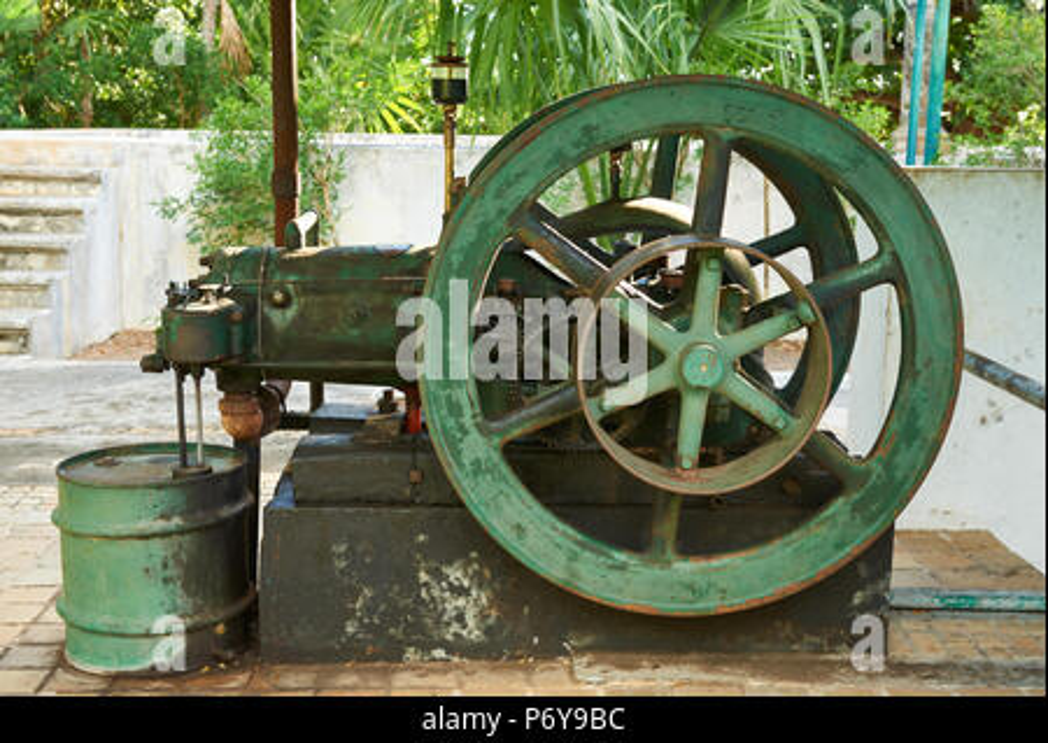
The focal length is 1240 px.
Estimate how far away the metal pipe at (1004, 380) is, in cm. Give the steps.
Edges: (964, 360), (1045, 398)
Real span ≈ 19.5 cm
Apparent span = √((1045 − 964)² + (398 − 360)²) = 89 px
Distance = focal length × real span ÷ apparent span = 1240 × 19.5 ÷ 89 = 271.7 cm
